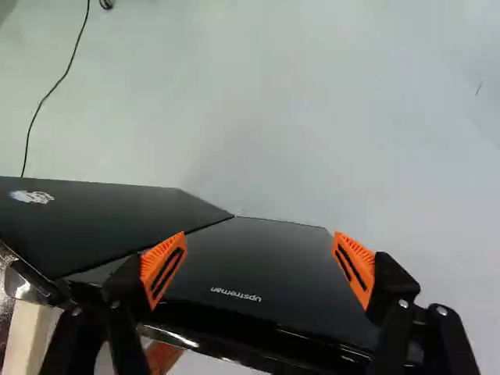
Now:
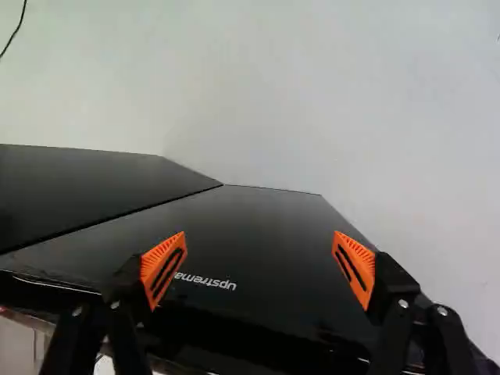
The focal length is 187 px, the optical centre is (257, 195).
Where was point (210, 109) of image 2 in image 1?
[226, 150]
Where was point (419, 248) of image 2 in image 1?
[423, 282]
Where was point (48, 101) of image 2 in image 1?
[84, 138]
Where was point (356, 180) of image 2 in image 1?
[357, 214]
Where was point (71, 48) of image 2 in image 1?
[110, 97]
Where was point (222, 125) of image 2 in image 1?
[235, 164]
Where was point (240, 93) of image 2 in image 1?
[252, 138]
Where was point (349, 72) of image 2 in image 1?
[346, 122]
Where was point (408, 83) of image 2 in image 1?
[398, 132]
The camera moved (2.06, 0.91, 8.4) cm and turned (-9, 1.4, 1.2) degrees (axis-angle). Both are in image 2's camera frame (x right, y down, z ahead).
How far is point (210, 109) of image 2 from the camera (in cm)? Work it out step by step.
Same point in image 1: (226, 150)
Lens distortion: small
Without the rotation = (226, 150) rotated by (9, -1.4, -1.2) degrees = (218, 118)
Parallax in y = 118 − 109 = 9 px, too small to triangulate
Depth ≈ 88.9 cm
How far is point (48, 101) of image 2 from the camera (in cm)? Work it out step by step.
Same point in image 1: (84, 138)
Lens distortion: too large to triangulate
Depth ≈ 103.3 cm
